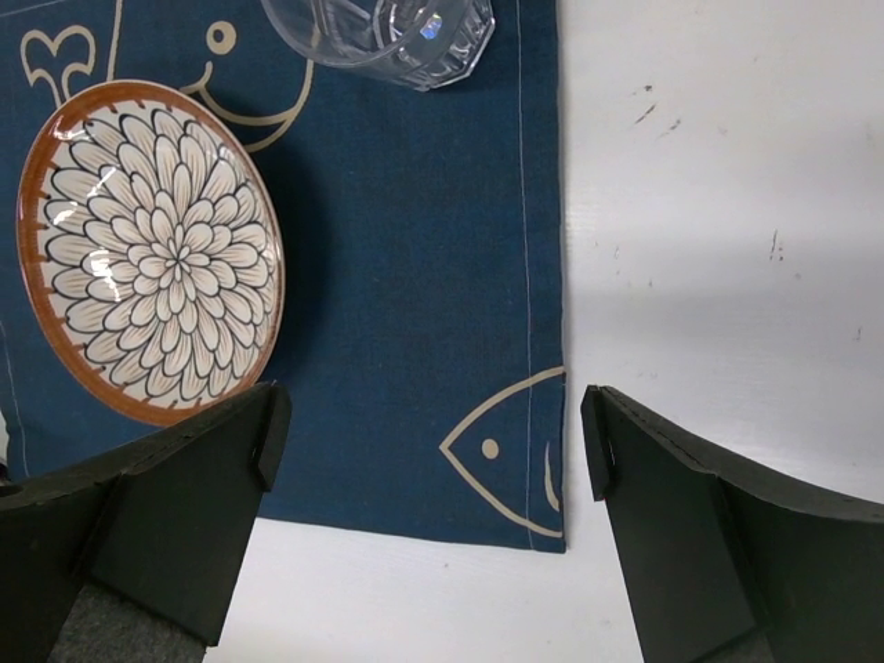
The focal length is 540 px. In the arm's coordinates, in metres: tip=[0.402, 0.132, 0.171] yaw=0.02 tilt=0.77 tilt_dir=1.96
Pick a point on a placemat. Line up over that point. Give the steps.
Placemat: at (415, 276)
Where the gripper would land: (539, 319)
Gap right in the picture ≈ -0.071 m
Gap up in the picture ≈ 0.021 m
Picture right, in the arm's axes = (cos(yaw), sin(yaw)) = (cos(0.02), sin(0.02)) = (1.000, 0.020)
Picture up, in the arm's axes = (-sin(yaw), cos(yaw)) = (-0.020, 1.000)
Move = gap right × picture right + gap up × picture up = -0.071 × (1.000, 0.020) + 0.021 × (-0.020, 1.000) = (-0.071, 0.020) m
New position = tip + move = (0.402, 0.132) + (-0.071, 0.020) = (0.331, 0.152) m
Length of the move = √((-0.071)² + 0.020²) = 0.074 m
Lined up before the move (within 0.02 m)? 0.074 ≥ 0.02, so no
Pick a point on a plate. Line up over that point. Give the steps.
Plate: at (151, 249)
Where the gripper would land: (539, 319)
Gap right in the picture ≈ -0.255 m
Gap up in the picture ≈ 0.036 m
Picture right, in the arm's axes = (cos(yaw), sin(yaw)) = (cos(0.02), sin(0.02)) = (1.000, 0.020)
Picture up, in the arm's axes = (-sin(yaw), cos(yaw)) = (-0.020, 1.000)
Move = gap right × picture right + gap up × picture up = -0.255 × (1.000, 0.020) + 0.036 × (-0.020, 1.000) = (-0.256, 0.031) m
New position = tip + move = (0.402, 0.132) + (-0.256, 0.031) = (0.146, 0.163) m
Length of the move = √((-0.256)² + 0.031²) = 0.258 m
Lined up before the move (within 0.02 m)? 0.258 ≥ 0.02, so no
